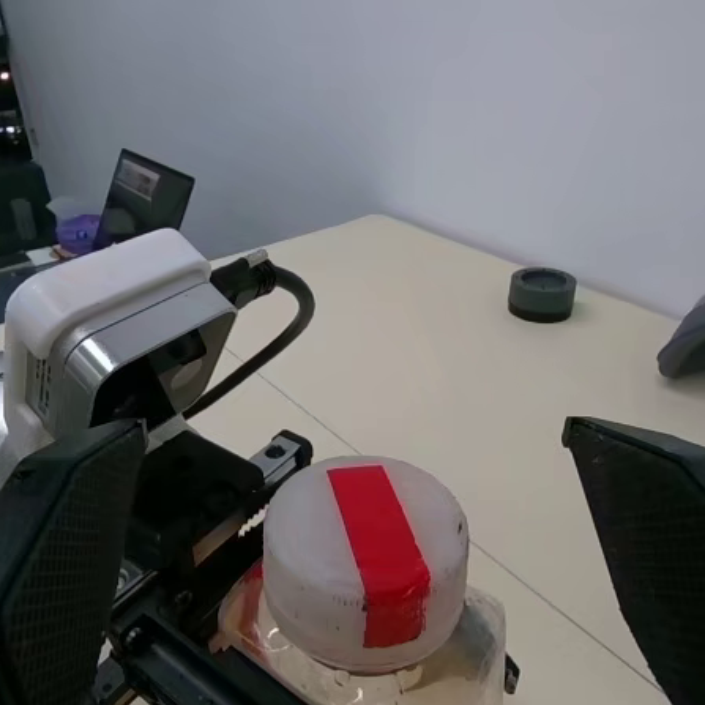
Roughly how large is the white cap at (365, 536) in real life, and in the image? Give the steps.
Physical span ≈ 4.3 cm
Edges: (365, 458), (365, 672)
Apparent span = 672 - 458 = 214 px
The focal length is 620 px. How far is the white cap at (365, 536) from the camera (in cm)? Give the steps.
Depth = focal length · physical span / apparent span = 620 · 4.3 / 214 = 12.5 cm
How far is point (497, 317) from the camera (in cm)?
60.4
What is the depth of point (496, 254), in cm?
74.6
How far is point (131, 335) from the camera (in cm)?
13.3
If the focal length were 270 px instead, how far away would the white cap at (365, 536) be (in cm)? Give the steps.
Depth = focal length · physical span / apparent span = 270 · 4.3 / 214 = 5.4 cm
